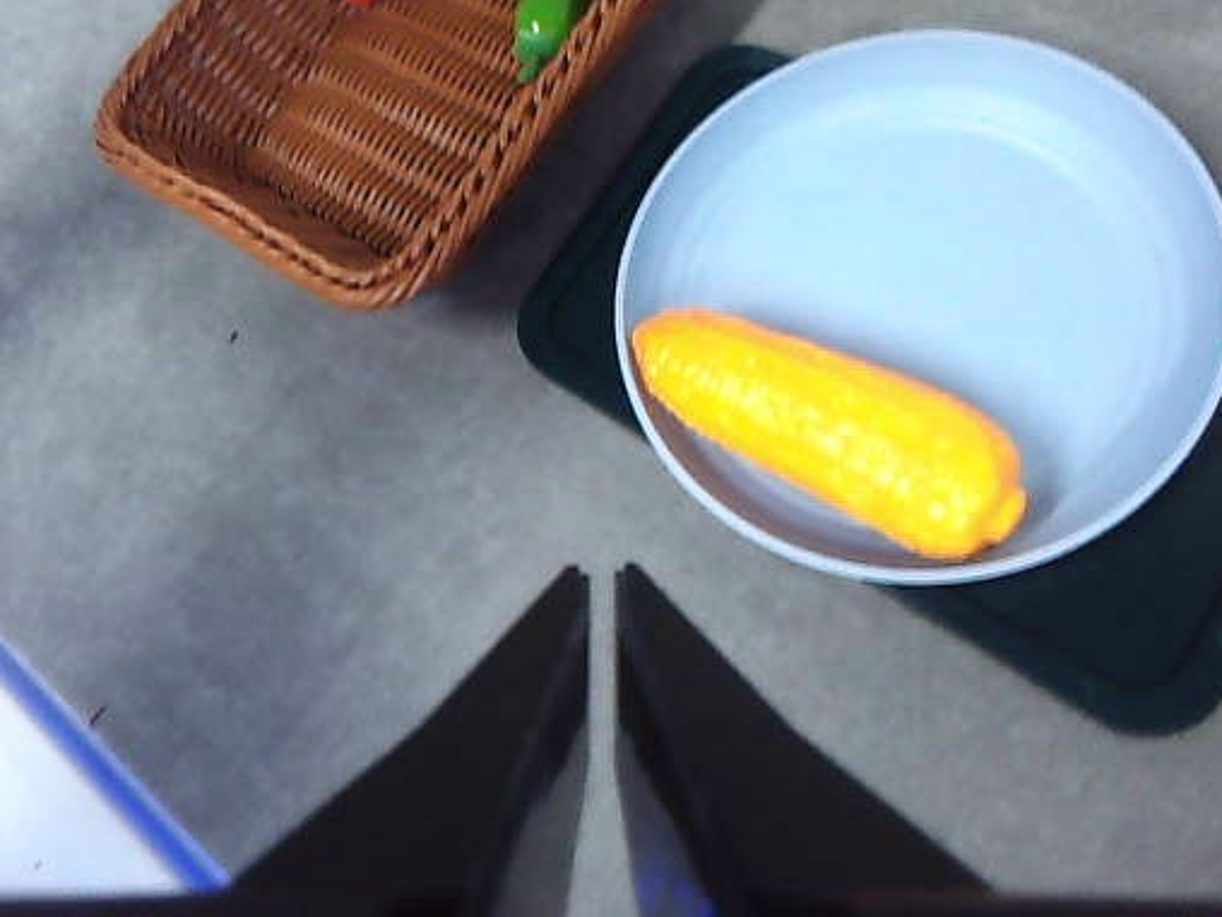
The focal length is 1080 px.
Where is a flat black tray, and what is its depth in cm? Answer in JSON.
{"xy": [1143, 605], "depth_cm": 32.8}
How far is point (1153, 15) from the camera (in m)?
0.411
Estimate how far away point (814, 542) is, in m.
0.349
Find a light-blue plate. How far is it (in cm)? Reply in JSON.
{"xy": [963, 196], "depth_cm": 39.5}
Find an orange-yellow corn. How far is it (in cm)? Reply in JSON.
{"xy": [831, 429], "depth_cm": 33.2}
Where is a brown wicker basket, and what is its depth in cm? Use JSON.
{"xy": [364, 123], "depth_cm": 48.5}
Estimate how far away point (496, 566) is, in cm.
39.6
